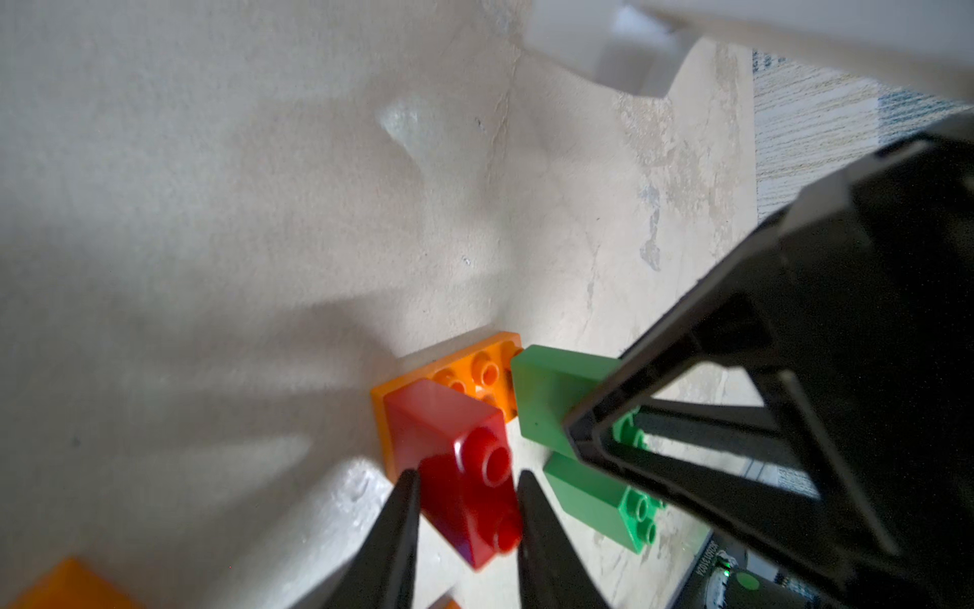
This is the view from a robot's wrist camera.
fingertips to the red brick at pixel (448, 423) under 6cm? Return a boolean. True
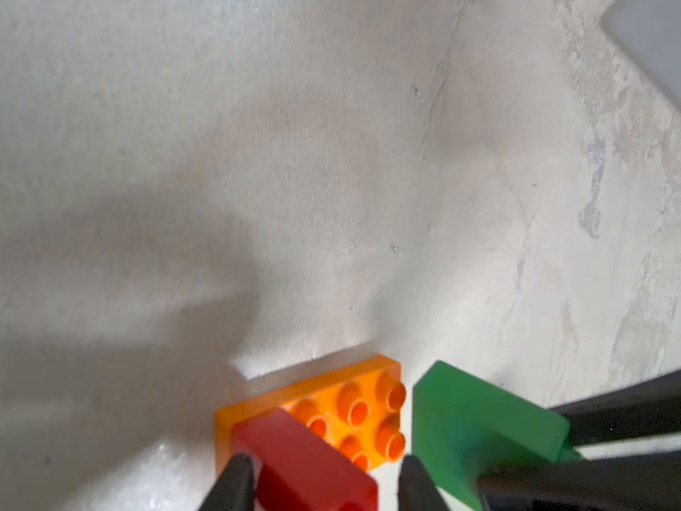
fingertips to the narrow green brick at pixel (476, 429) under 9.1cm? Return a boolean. True
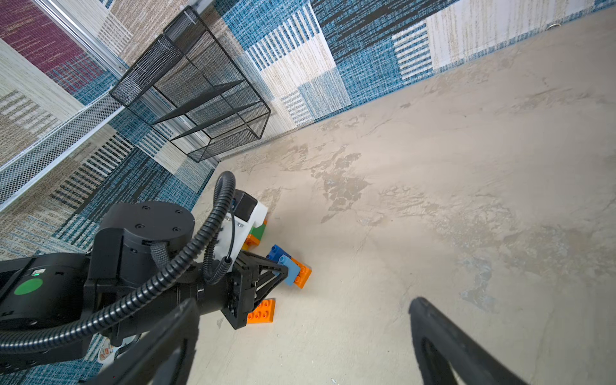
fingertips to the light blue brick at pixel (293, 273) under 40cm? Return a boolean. True
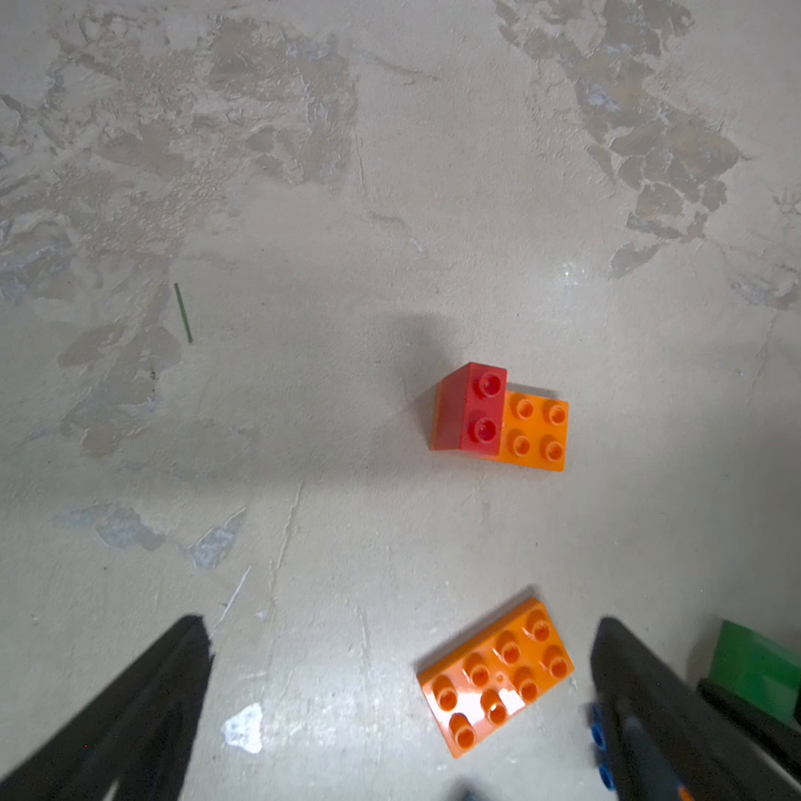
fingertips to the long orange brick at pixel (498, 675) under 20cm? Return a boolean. True
